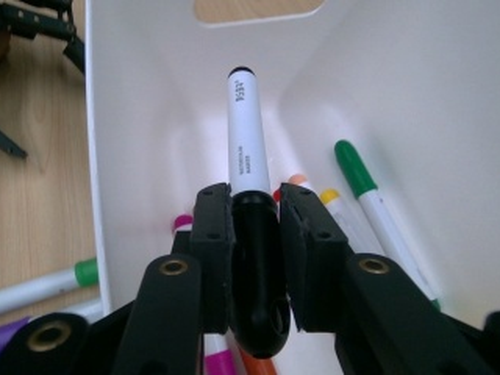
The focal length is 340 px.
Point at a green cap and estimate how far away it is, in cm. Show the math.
Position in the image: (353, 169)
Edges: (339, 140), (366, 191)
Size in the image = √((366 - 339)² + (191 - 140)²) = 58 px
True size ≈ 4.4 cm
Distance = focal length · true size / size in the image = 340 · 4.4 / 58 = 25.8 cm
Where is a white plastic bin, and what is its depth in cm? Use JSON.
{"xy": [416, 77], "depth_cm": 20.6}
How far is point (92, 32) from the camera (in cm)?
12.2
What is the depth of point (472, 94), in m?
0.174
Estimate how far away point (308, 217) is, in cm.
8.1
